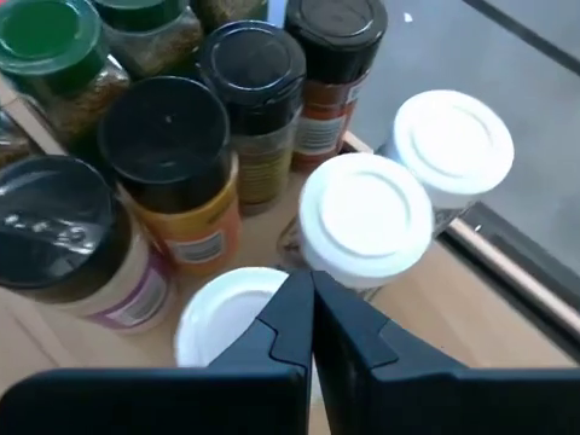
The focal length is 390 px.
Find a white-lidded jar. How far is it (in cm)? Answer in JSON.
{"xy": [451, 144], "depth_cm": 14.0}
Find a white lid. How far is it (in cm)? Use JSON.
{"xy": [365, 204], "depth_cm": 12.8}
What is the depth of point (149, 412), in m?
0.036
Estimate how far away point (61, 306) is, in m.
0.133
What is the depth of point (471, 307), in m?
0.228
